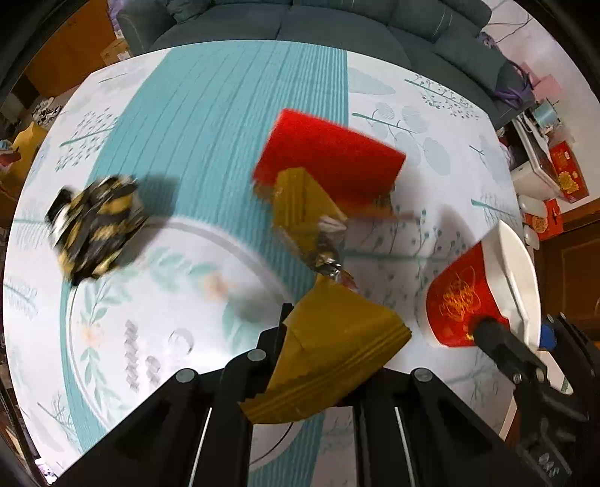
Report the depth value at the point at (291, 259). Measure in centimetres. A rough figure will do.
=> Roughly 13 cm.
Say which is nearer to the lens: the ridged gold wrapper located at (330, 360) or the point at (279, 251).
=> The ridged gold wrapper located at (330, 360).
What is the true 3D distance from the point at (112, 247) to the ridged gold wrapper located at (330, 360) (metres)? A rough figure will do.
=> Roughly 0.13 m.
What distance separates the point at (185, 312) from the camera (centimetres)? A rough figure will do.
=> Roughly 12 cm.
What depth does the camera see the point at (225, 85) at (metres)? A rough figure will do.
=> Roughly 0.16 m.
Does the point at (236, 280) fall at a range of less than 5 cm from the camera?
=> No.
